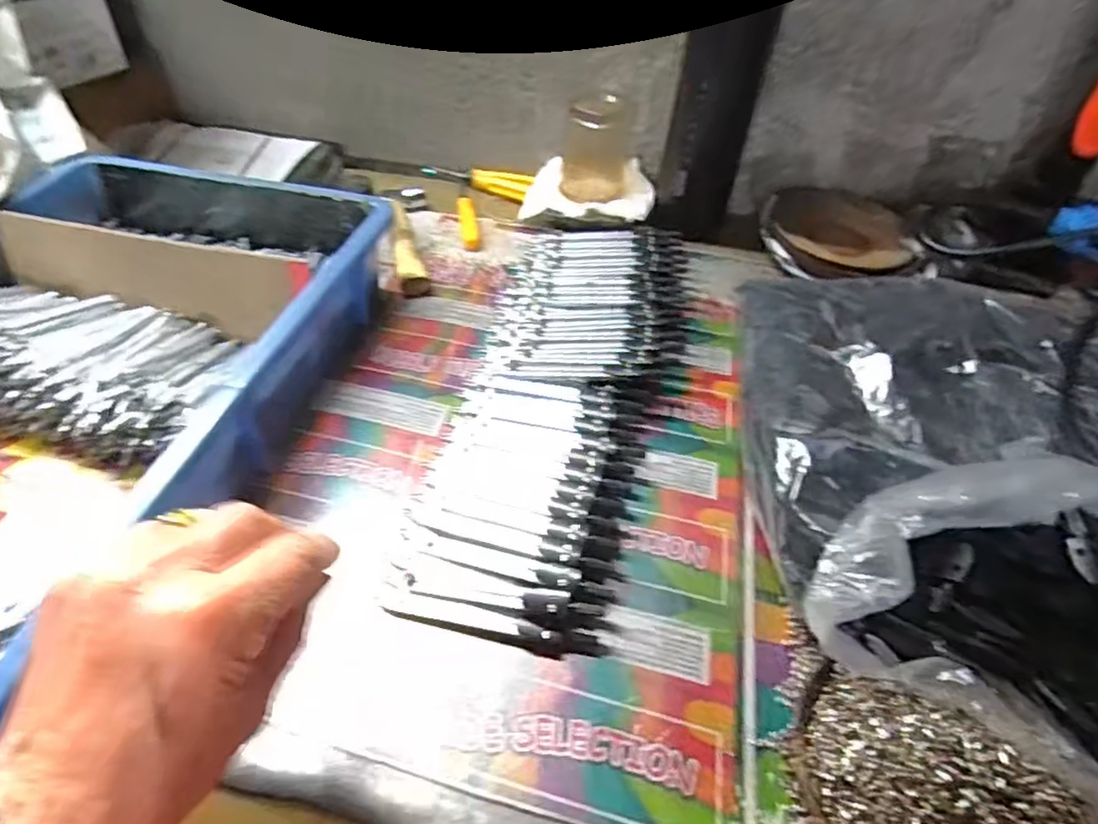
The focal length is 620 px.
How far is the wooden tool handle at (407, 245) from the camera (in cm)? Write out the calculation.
Edges: (395, 200), (418, 297)
Actual span: about 8.6 cm
Span in the image = sqrt((418 - 395)^2 + (297 - 200)^2) = 100 px
Distance from the camera = focal length * actual span / span in the image = 620 * 8.6 / 100 = 53.3 cm
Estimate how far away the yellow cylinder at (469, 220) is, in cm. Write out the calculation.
Edges: (464, 195), (473, 251)
Actual span: about 5.3 cm
Span in the image = sqrt((473 - 464)^2 + (251 - 195)^2) = 57 px
Distance from the camera = focal length * actual span / span in the image = 620 * 5.3 / 57 = 57.6 cm
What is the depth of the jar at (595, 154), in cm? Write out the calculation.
Edges: (599, 92), (592, 202)
Actual span: about 10.1 cm
Span in the image = sqrt((599 - 592)^2 + (202 - 92)^2) = 110 px
Distance from the camera = focal length * actual span / span in the image = 620 * 10.1 / 110 = 56.9 cm
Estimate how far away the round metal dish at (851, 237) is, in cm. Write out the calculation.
Edges: (761, 239), (914, 239)
Actual span: about 13.4 cm
Span in the image = 914 - 761 = 153 px
Distance from the camera = focal length * actual span / span in the image = 620 * 13.4 / 153 = 54.3 cm
